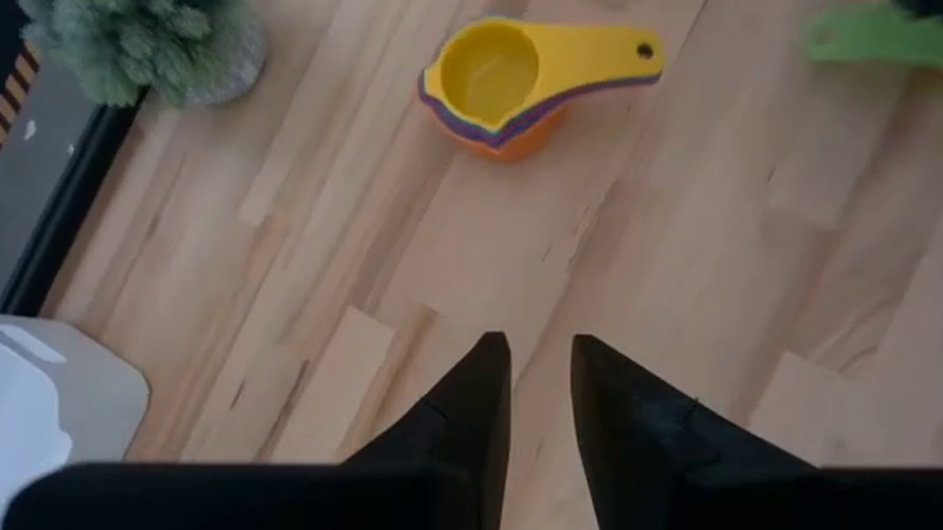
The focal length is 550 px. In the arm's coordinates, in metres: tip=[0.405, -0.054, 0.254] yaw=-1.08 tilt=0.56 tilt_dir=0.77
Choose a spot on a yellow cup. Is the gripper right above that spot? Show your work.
Yellow cup: at (513, 80)
Going straight down, the gripper lands at: (585, 373)
Error right in the image ≈ -0.037 m
Error up in the image ≈ 0.179 m
Image right, in the arm's axes = (cos(yaw), sin(yaw)) = (cos(-1.08), sin(-1.08)) = (0.471, -0.882)
Image up, in the arm's axes = (-sin(yaw), cos(yaw)) = (0.882, 0.471)
Move = error right · image right + error up · image up = -0.037 · (0.471, -0.882) + 0.179 · (0.882, 0.471) = (0.140, 0.117) m
Goal = tip + move = (0.405, -0.054) + (0.140, 0.117) = (0.545, 0.063) m
Length of the move = √(0.140² + 0.117²) = 0.182 m
Lined up (within 0.02 m)? 0.182 ≥ 0.02, so no
